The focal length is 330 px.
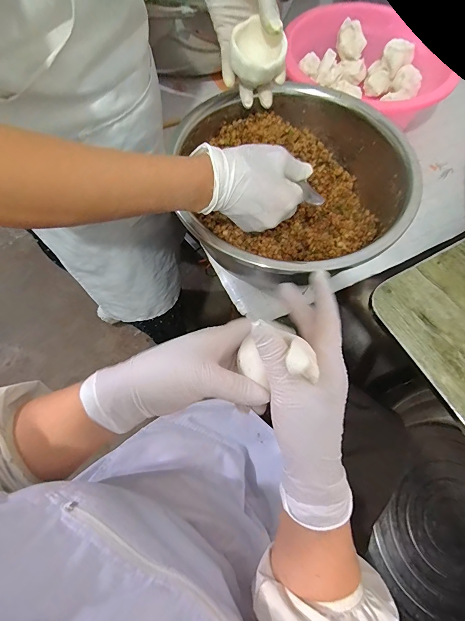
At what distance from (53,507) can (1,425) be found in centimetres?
10.2

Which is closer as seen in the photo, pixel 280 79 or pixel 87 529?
pixel 87 529

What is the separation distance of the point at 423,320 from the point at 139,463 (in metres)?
0.44

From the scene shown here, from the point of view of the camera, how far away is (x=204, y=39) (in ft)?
1.92

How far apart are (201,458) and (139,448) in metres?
0.09

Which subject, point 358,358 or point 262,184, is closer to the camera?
point 262,184

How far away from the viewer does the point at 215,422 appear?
1.766ft

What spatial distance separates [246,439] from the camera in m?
0.52

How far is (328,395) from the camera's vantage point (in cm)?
22.8

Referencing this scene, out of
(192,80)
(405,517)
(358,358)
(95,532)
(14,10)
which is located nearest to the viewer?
(95,532)

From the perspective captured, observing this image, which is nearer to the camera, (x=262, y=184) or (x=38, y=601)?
(x=38, y=601)

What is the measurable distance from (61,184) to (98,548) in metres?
0.24

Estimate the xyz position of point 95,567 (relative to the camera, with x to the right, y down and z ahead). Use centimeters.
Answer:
(-8.1, 15.2, 19.7)

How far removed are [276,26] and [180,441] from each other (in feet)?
1.72

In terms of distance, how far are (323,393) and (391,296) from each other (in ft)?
1.06

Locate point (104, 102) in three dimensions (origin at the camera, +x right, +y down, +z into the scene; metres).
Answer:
(-0.146, -0.236, 0.378)

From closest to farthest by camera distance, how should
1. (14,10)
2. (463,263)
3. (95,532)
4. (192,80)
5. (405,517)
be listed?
(95,532), (14,10), (463,263), (192,80), (405,517)

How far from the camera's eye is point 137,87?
1.339ft

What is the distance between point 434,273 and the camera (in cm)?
50.4

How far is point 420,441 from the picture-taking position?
1056 millimetres

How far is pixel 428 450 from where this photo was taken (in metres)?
1.02

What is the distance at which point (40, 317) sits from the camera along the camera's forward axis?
1.22 meters

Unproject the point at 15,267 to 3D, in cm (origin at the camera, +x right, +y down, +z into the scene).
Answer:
(-82.9, -16.4, 127.3)
